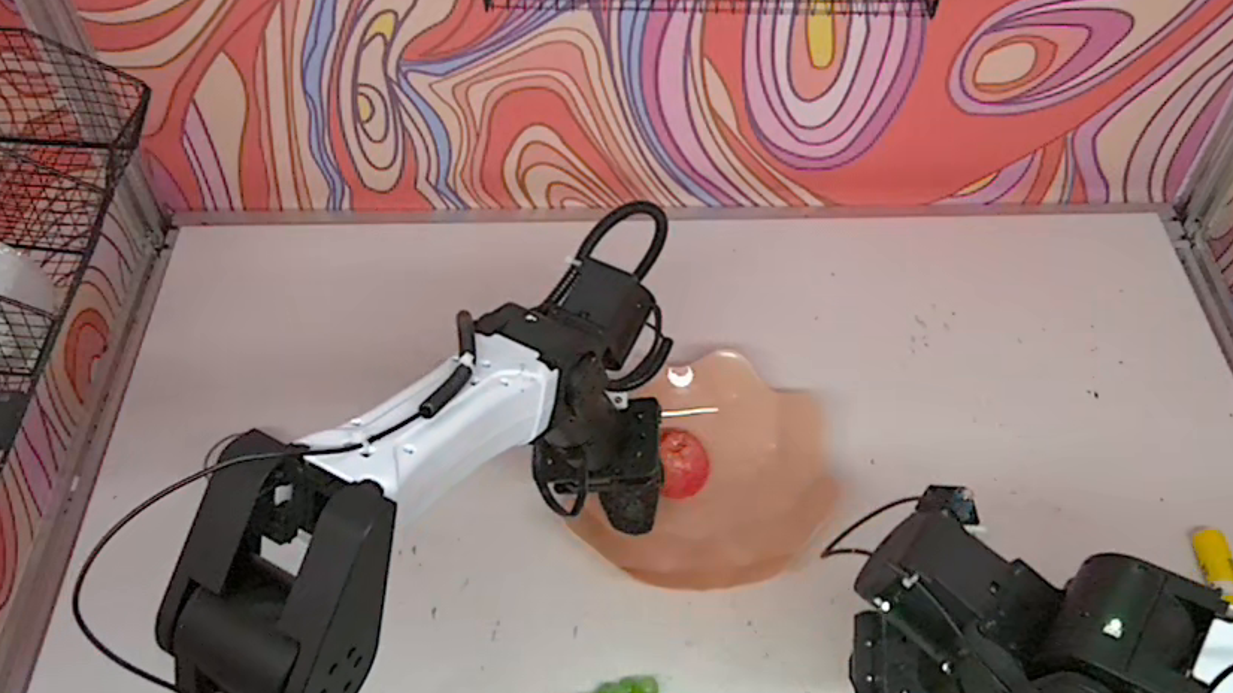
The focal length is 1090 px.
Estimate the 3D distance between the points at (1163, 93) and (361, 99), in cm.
85.8
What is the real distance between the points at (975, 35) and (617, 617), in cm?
68.4
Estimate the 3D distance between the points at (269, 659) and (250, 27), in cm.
75.9
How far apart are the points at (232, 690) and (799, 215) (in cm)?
89.9
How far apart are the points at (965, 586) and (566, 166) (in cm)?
77.1
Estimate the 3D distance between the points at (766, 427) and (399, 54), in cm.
53.1
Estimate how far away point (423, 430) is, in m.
0.584
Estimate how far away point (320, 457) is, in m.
0.543
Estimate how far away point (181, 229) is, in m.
1.245
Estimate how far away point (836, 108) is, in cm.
118.1
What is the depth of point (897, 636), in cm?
68.0
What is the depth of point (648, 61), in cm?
113.5
